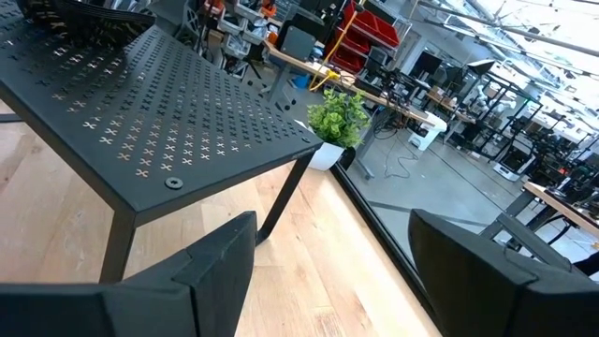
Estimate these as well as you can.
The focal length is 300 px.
planar gripper move to the tray at (89, 22) (cm; positive means left and up) ... [18.2, 8.2]
the tray at (89, 22) distance from viewpoint (cm) ... 24.1
